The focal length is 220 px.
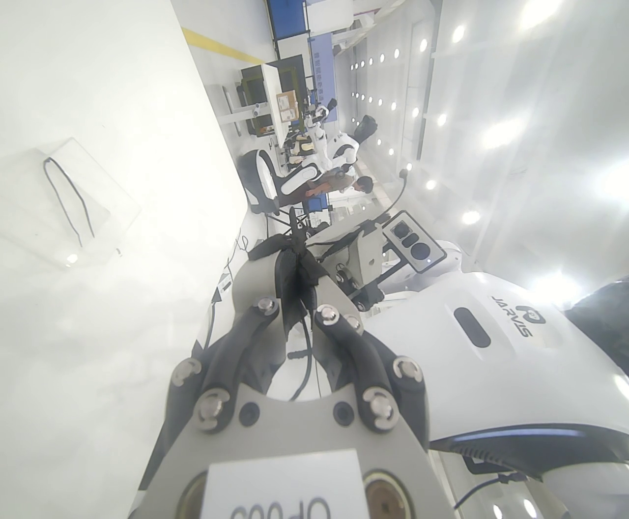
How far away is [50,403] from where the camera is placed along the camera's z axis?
20.4cm

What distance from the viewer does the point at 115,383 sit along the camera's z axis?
0.26 m

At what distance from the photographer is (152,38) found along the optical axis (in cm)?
41.3

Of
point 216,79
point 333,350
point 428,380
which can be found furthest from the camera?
point 216,79

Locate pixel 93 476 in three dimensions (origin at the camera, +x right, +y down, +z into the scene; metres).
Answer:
(-0.218, 0.228, 0.228)

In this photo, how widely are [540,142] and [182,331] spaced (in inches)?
193.51

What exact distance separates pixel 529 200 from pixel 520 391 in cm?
459.7

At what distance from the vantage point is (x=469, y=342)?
0.34 metres

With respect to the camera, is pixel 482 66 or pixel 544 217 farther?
pixel 482 66

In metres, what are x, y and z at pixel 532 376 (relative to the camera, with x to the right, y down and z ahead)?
(0.297, 0.153, 0.282)

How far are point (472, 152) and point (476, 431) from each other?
17.265 ft

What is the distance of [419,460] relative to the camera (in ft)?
0.17

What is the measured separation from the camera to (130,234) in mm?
312

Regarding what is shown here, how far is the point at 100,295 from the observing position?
26.1 cm

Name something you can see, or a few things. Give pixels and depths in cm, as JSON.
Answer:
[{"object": "sheet", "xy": [116, 204], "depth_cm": 29.8}]

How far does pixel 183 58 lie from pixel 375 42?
782.3 centimetres

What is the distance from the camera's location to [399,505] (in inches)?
1.83

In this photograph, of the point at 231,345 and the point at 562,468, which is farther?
the point at 562,468
